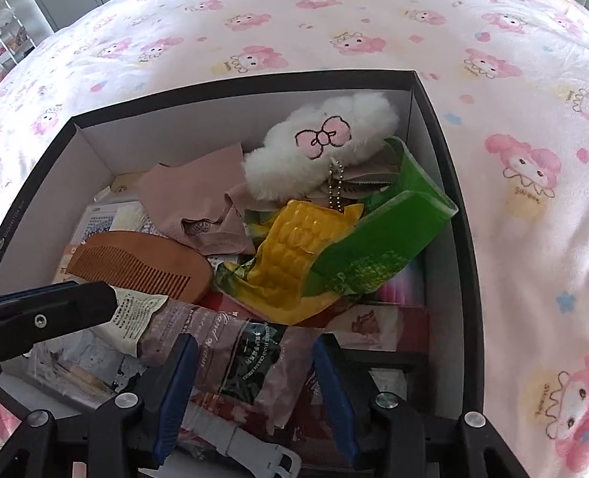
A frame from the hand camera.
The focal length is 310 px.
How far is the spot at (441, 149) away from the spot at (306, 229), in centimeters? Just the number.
8.1
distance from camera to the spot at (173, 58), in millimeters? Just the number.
402
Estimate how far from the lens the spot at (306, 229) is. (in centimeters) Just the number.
13.9
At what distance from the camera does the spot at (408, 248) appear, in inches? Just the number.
4.0
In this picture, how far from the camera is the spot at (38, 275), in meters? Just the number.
0.194
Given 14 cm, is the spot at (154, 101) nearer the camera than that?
No.
